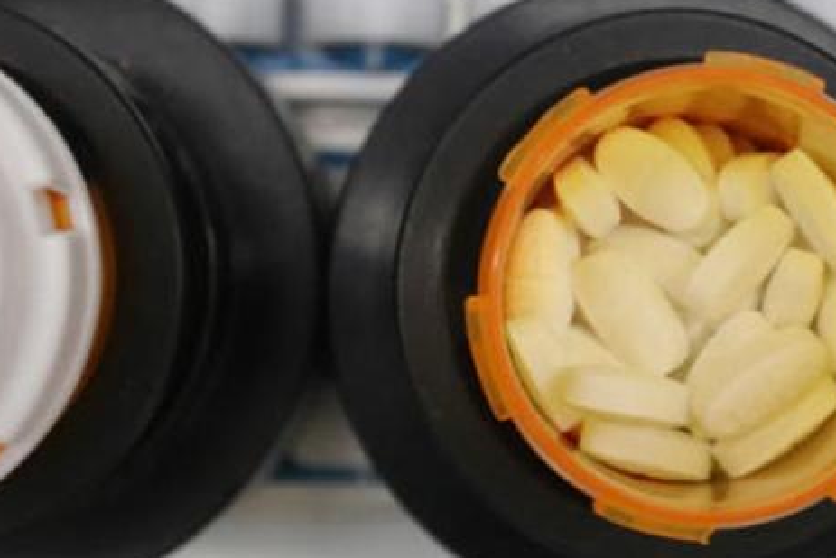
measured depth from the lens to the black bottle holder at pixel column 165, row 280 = 23.5 centimetres
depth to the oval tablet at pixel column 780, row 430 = 22.2 centimetres
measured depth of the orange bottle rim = 21.6 centimetres
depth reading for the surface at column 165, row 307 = 23.5 centimetres
